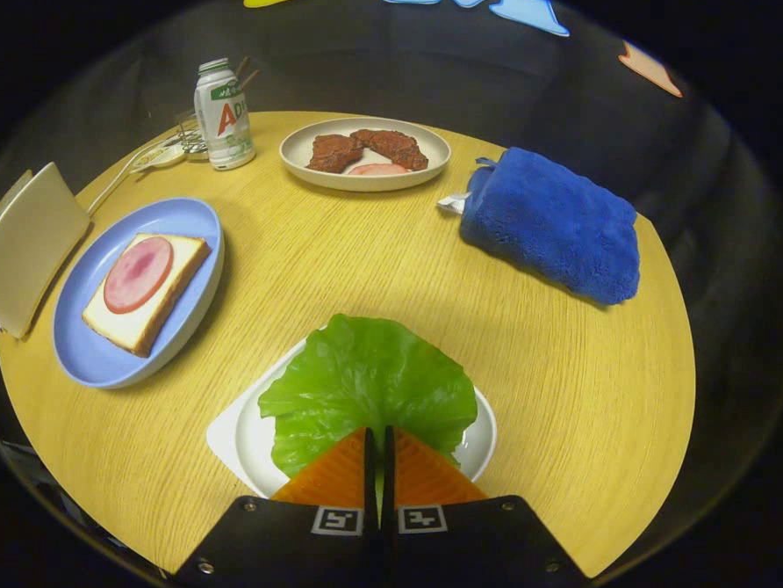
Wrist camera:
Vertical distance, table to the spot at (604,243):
58 millimeters.
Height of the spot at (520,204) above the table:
57 millimeters.
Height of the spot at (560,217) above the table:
59 millimeters.
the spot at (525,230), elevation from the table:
42 millimeters.
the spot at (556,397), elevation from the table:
0 millimeters.
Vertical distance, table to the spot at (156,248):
31 millimeters.
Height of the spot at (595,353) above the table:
0 millimeters.
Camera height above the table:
172 millimeters.
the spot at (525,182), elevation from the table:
69 millimeters.
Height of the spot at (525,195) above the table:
63 millimeters.
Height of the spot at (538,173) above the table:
75 millimeters.
